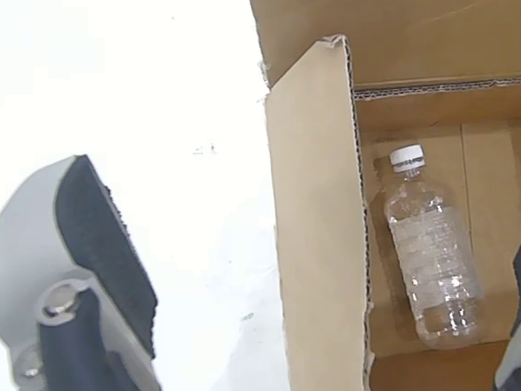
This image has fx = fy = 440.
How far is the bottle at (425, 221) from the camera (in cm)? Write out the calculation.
Actual size ≈ 19.9 cm
Edges: (405, 146), (459, 346)
Size in the image = sqrt((459 - 405)^2 + (346 - 146)^2) = 207 px
Distance = focal length * actual size / size in the image = 440 * 19.9 / 207 = 42.3 cm
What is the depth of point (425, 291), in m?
0.400
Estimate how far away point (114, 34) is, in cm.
43.3
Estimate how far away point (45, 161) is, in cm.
42.1
